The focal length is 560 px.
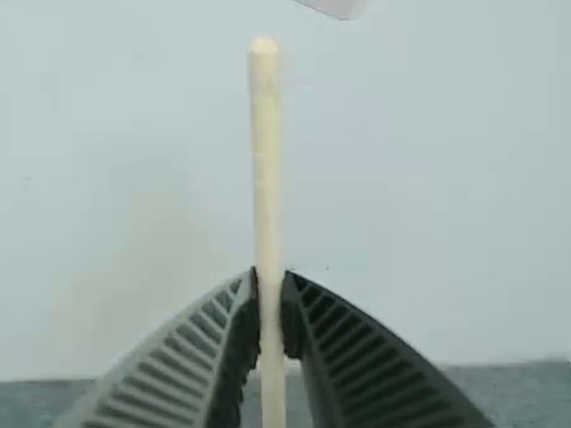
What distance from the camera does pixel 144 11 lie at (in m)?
0.318

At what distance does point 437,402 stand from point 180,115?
0.301m

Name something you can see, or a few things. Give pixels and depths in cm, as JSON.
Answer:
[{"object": "chopstick", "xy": [266, 159], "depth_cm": 12.5}]

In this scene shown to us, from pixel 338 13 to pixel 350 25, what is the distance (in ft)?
0.043

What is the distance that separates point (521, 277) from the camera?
0.585 m

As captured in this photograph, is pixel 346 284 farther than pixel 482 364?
No

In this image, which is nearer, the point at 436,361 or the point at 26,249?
the point at 26,249

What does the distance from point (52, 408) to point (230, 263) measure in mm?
175

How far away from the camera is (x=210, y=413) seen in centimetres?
8.7

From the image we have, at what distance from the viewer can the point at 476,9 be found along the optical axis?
0.388m

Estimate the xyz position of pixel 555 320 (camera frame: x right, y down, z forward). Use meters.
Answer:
(0.318, 0.126, 0.657)

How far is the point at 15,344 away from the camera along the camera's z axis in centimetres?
41.9

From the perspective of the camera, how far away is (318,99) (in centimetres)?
38.6

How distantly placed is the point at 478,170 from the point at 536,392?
0.322 m

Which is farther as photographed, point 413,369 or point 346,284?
point 346,284

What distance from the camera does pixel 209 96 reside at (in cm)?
35.8

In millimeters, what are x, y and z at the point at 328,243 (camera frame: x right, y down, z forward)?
(36, 25, 467)

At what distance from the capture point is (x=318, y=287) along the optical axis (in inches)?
4.78
